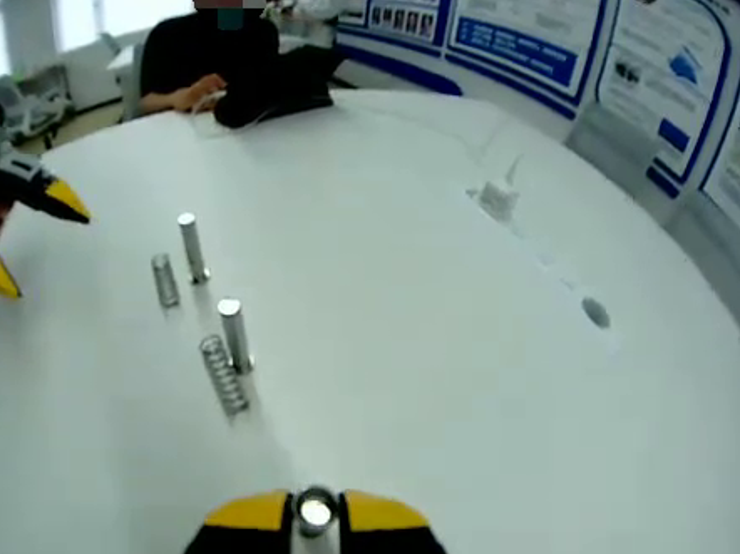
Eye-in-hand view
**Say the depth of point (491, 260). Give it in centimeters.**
33.8

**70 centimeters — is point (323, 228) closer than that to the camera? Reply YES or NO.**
YES

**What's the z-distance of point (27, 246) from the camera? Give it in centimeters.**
25.1

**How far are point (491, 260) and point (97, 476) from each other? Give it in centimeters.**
36.6

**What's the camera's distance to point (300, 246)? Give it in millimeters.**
301

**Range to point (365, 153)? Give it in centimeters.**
47.2

